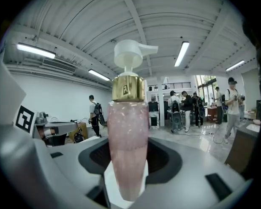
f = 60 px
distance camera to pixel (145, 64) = 2.46m.
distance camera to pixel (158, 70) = 2.94m.
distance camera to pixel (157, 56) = 1.92m.
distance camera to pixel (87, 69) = 2.20m.
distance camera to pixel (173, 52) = 1.62m.
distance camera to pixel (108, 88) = 4.17m.
